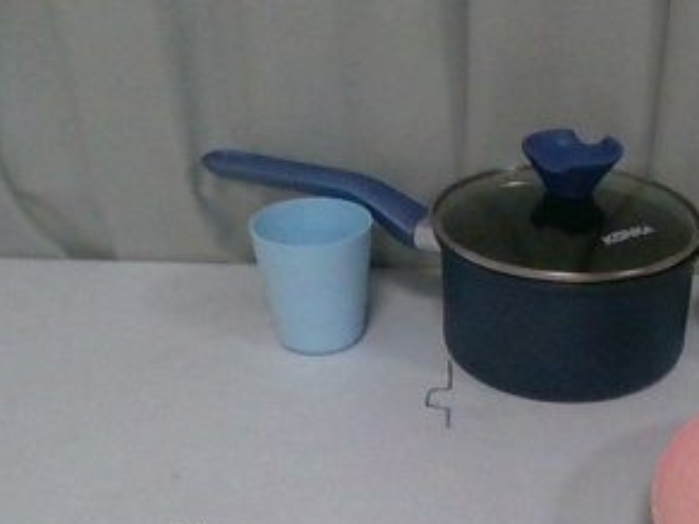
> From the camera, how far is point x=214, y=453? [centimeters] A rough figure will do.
54 centimeters
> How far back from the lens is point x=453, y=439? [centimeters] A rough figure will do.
54 centimeters
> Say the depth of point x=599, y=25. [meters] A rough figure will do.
0.60 meters
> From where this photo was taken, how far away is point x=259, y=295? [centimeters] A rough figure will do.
71 centimeters
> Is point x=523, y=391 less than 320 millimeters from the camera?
no
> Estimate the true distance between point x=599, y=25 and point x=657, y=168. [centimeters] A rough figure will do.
11 centimeters
